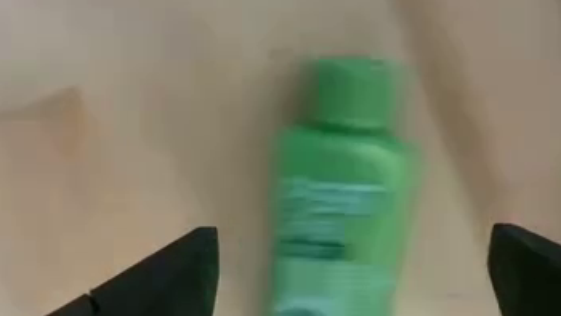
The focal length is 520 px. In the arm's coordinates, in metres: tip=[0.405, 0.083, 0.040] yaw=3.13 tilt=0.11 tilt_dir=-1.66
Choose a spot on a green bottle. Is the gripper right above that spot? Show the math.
Green bottle: at (345, 166)
Spot straight below the gripper: (357, 221)
Error right in the picture ≈ -0.003 m
Error up in the picture ≈ 0.014 m
Picture right, in the arm's axes = (cos(yaw), sin(yaw)) = (cos(3.13), sin(3.13)) = (-1.000, 0.012)
Picture up, in the arm's axes = (-sin(yaw), cos(yaw)) = (-0.012, -1.000)
Move = error right × picture right + error up × picture up = -0.003 × (-1.000, 0.012) + 0.014 × (-0.012, -1.000) = (0.003, -0.014) m
Goal = tip + move = (0.405, 0.083) + (0.003, -0.014) = (0.408, 0.069) m
Distance to move = √(0.003² + (-0.014)²) = 0.014 m
Lined up (within 0.02 m)? 0.014 < 0.02, so yes
